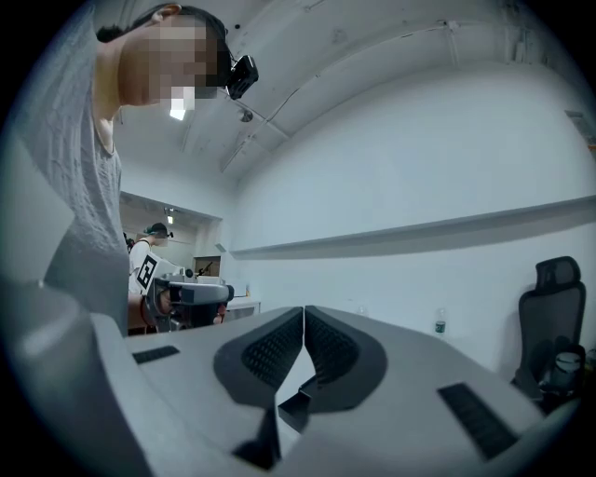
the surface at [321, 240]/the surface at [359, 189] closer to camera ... the surface at [359, 189]
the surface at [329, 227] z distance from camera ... 1112 mm
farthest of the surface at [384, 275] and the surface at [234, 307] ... the surface at [234, 307]
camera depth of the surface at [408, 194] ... 744 mm
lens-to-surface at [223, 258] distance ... 2532 mm
